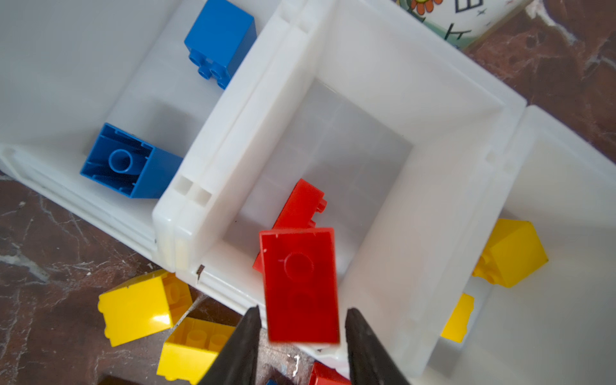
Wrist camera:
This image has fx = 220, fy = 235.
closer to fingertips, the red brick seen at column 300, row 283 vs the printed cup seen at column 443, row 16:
the red brick
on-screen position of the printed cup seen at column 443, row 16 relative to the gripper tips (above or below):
above
